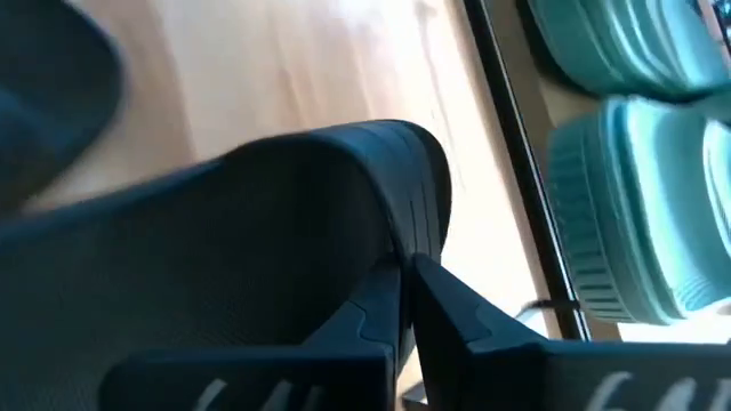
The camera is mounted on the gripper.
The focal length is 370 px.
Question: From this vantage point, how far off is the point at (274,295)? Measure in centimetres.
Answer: The depth is 16.2 centimetres.

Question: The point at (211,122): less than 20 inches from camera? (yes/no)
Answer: yes

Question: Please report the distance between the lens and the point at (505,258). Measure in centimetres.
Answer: Around 36.8 centimetres.

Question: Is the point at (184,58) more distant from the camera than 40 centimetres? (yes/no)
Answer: no

